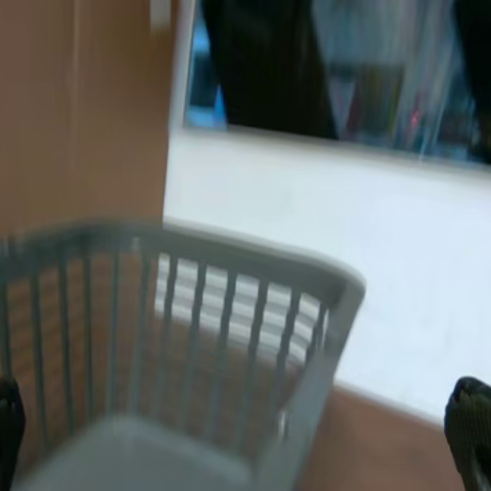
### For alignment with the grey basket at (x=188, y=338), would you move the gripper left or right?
Left

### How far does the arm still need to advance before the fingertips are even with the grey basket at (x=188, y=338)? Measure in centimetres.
34.0 centimetres

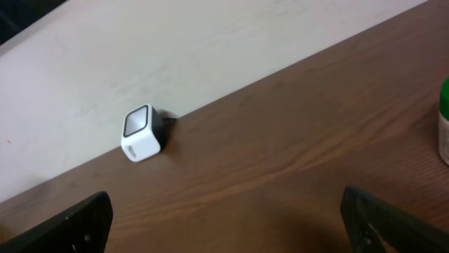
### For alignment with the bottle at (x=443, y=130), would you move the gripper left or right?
Right

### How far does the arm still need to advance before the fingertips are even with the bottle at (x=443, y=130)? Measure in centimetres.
11.4 centimetres

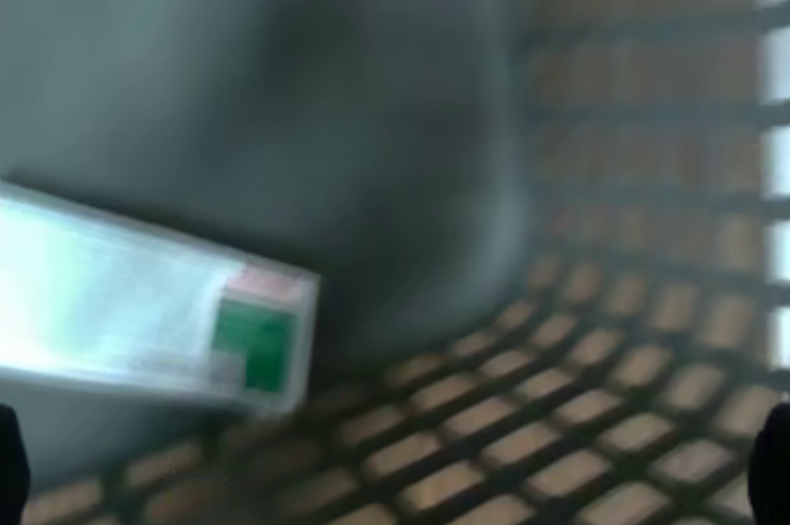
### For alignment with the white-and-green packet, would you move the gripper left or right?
Left

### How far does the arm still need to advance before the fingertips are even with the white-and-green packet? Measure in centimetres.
14.3 centimetres

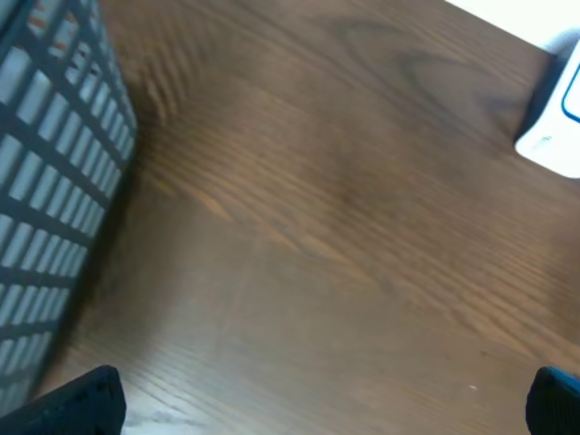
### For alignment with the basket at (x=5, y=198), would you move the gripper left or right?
Left

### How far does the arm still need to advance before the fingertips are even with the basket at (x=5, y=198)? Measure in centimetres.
13.5 centimetres

